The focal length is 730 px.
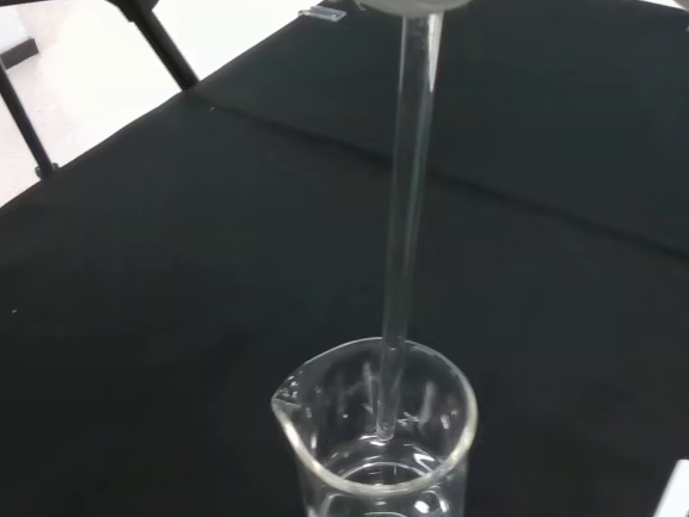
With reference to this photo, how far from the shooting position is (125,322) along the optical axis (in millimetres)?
429

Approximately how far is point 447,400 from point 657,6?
57.0cm

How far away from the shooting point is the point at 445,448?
0.895 ft

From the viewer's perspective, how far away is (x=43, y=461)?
362 millimetres

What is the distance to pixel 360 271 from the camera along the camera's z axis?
0.45 m

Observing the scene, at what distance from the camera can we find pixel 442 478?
0.793ft

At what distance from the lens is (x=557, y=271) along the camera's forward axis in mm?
437

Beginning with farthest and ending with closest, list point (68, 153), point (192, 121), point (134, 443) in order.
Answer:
point (68, 153)
point (192, 121)
point (134, 443)

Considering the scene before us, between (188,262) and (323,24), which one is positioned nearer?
(188,262)

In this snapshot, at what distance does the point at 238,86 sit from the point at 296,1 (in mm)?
1781

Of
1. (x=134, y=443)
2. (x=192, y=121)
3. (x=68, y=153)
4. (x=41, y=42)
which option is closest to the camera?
(x=134, y=443)

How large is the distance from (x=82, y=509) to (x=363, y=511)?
6.34 inches

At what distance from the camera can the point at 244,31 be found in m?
2.15

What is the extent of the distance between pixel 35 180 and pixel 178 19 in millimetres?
772

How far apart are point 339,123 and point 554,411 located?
0.30 m

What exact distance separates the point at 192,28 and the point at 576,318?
2013 mm

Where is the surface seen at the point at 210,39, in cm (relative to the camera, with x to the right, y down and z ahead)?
(-38.9, -63.6, 212.6)

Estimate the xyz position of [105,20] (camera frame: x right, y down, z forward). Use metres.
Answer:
(-0.769, -0.767, 2.362)

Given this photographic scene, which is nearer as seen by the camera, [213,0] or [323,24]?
[323,24]

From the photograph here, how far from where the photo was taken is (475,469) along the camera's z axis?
34.3 centimetres

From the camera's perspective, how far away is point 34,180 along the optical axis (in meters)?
1.75

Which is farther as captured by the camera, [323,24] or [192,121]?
[323,24]

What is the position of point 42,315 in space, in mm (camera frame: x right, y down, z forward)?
(-181, 34, 437)
